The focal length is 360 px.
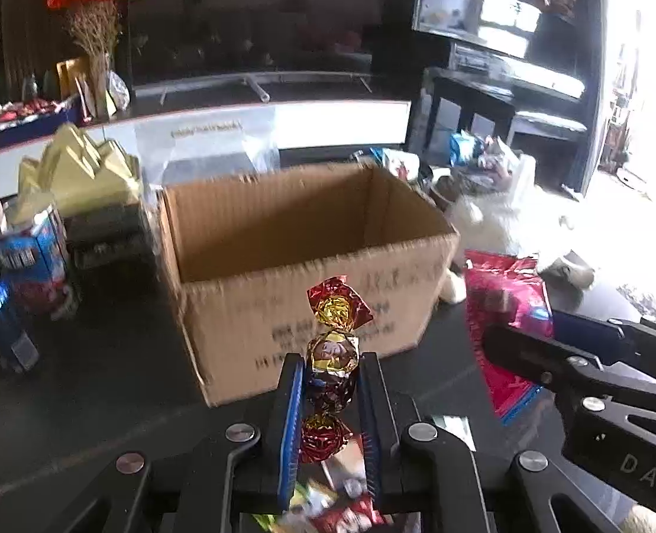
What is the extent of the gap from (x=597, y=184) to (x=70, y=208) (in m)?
3.234

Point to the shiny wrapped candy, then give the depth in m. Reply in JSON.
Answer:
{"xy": [332, 355], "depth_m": 0.120}

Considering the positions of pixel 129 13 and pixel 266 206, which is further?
pixel 129 13

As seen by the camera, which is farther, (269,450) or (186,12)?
(186,12)

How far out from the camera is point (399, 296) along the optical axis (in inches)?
12.45

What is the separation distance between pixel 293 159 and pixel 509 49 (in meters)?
1.458

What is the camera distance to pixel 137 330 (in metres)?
0.367

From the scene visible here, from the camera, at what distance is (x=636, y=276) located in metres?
1.341

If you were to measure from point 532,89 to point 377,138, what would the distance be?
36.97 inches

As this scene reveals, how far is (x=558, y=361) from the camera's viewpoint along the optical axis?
109 mm

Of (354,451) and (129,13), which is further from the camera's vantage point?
(129,13)

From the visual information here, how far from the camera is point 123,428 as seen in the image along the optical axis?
0.274m

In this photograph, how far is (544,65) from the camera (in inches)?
59.20

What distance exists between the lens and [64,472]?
224mm

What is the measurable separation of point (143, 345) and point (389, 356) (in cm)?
26.7

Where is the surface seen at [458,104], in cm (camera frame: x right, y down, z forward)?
(74.2, -92.5, 183.0)

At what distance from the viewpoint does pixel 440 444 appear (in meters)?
0.072

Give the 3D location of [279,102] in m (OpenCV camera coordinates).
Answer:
(-0.190, -0.645, 1.315)
